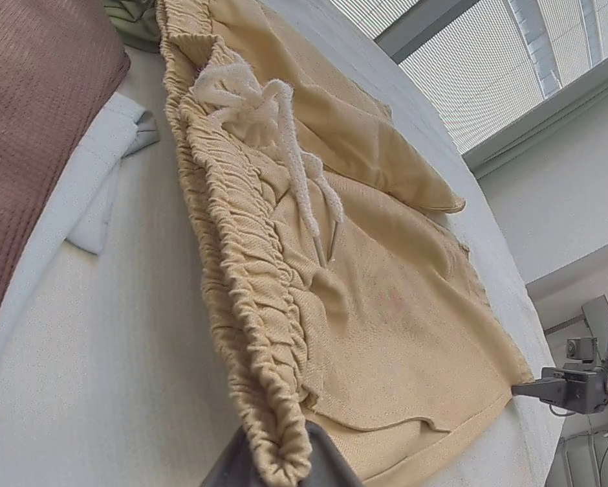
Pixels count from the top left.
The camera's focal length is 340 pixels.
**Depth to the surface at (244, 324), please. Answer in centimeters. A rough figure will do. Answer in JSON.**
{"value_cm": 9}

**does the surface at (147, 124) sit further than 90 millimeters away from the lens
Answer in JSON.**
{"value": true}

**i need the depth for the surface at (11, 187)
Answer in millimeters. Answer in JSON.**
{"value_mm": 78}

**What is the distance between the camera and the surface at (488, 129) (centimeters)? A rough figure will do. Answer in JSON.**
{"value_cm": 186}

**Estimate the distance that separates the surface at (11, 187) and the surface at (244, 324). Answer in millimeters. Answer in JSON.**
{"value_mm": 81}

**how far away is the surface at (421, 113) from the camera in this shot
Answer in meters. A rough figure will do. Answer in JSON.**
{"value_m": 1.00}

